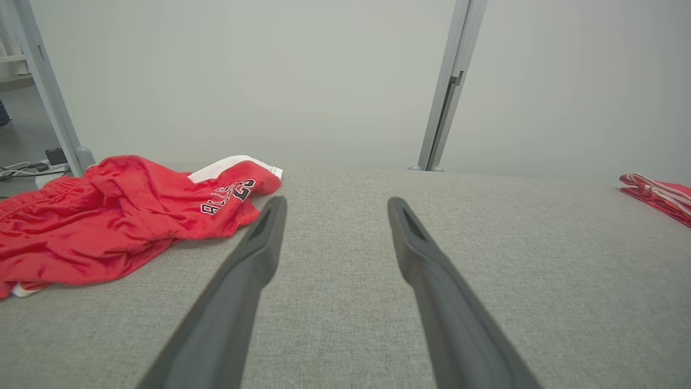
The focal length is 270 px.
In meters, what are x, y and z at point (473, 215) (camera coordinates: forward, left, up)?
(0.332, -0.165, -0.036)

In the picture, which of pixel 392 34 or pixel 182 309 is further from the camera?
pixel 392 34

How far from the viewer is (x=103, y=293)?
0.212 metres

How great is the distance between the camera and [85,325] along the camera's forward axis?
18.8cm

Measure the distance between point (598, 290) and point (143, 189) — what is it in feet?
1.571

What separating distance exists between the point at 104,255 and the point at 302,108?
542 mm

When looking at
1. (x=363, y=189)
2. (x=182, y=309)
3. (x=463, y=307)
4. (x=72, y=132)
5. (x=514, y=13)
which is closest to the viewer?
(x=463, y=307)

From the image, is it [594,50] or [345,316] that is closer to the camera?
[345,316]

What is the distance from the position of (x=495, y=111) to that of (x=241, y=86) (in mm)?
655

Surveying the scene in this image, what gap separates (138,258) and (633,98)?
3.581 ft

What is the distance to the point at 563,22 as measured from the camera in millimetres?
576

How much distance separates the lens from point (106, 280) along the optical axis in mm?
218

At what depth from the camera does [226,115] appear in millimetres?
690

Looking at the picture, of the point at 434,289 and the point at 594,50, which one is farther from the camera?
the point at 594,50

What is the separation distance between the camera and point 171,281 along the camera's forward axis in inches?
8.85

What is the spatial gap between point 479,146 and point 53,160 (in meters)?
1.643

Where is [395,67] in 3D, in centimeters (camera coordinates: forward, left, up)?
(63.1, -12.7, 28.9)

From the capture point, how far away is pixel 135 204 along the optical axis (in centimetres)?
27.6

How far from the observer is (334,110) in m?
0.684

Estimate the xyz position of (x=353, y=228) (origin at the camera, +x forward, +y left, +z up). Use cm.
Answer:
(29.6, -1.2, -4.6)

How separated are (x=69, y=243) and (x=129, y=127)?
0.622m

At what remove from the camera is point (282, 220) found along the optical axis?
0.094 meters

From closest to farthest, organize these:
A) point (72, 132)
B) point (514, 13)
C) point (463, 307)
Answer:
1. point (463, 307)
2. point (514, 13)
3. point (72, 132)
